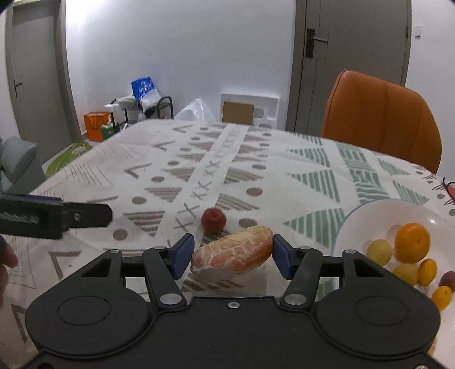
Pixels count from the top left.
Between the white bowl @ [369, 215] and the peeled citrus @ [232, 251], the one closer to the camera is the peeled citrus.
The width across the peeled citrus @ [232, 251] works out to 2.6 centimeters.
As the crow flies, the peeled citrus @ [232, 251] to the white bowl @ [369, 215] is 14.5 centimeters.
